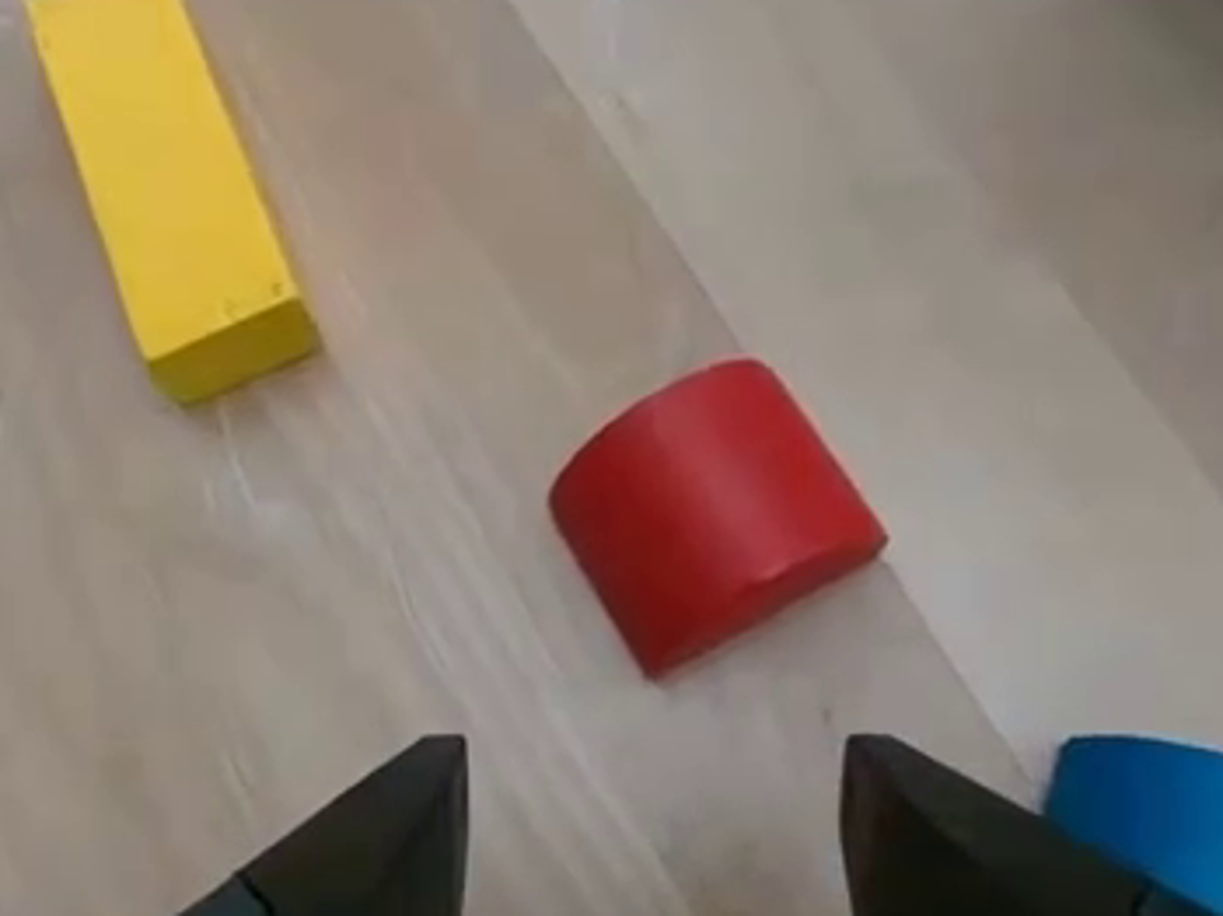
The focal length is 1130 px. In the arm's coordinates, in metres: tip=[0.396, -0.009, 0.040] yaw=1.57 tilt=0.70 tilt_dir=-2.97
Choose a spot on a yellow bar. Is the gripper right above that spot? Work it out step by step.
Yellow bar: at (169, 162)
Spot straight below the gripper: (671, 825)
Offset right in the picture ≈ -0.072 m
Offset up in the picture ≈ 0.097 m
Picture right, in the arm's axes = (cos(yaw), sin(yaw)) = (cos(1.57), sin(1.57)) = (0.001, 1.000)
Picture up, in the arm's axes = (-sin(yaw), cos(yaw)) = (-1.000, 0.001)
Move = offset right × picture right + offset up × picture up = -0.072 × (0.001, 1.000) + 0.097 × (-1.000, 0.001) = (-0.097, -0.072) m
Goal = tip + move = (0.396, -0.009) + (-0.097, -0.072) = (0.299, -0.081) m
Length of the move = √((-0.097)² + (-0.072)²) = 0.121 m
Lined up (within 0.02 m)? 0.121 ≥ 0.02, so no
